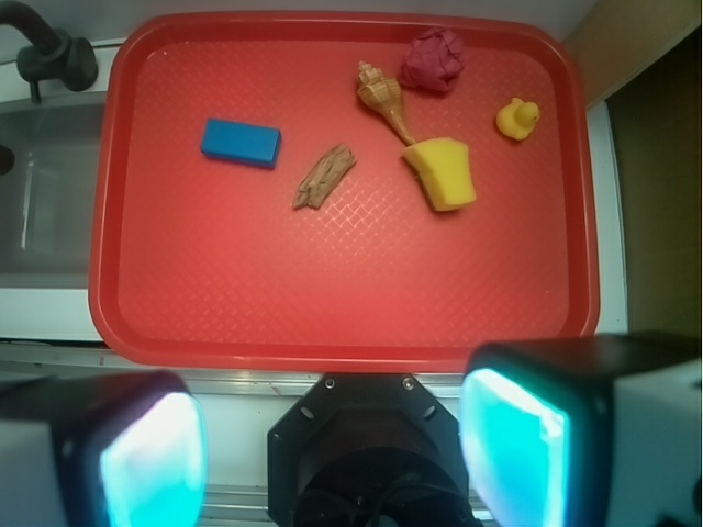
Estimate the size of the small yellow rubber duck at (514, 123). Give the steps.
True size ≈ 2.9 cm
Edge pixels: (508, 136), (525, 102)
Size in the image = √((525 - 508)² + (136 - 102)²) = 38 px
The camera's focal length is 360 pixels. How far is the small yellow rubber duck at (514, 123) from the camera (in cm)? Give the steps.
Depth = focal length × true size / size in the image = 360 × 2.9 / 38 = 27.5 cm
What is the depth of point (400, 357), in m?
0.280
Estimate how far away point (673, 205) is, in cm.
25.8
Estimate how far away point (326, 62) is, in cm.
31.3
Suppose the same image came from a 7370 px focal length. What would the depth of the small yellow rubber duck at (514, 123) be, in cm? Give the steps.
Depth = focal length × true size / size in the image = 7370 × 2.9 / 38 = 562.4 cm
